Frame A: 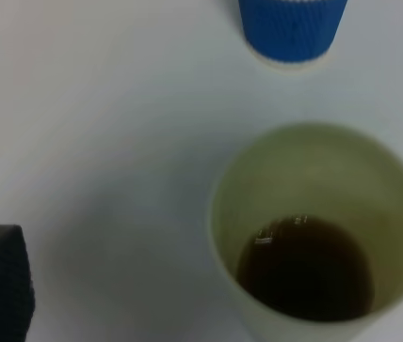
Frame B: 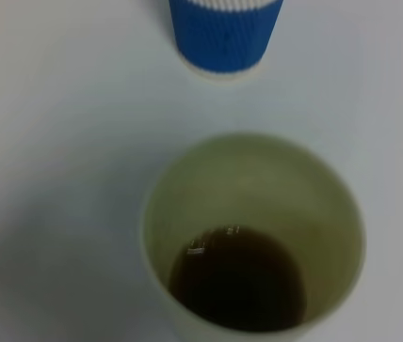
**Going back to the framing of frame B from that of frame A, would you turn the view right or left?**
Right

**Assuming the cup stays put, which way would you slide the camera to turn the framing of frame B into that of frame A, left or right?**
Left

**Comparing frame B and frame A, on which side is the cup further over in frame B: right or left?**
Left

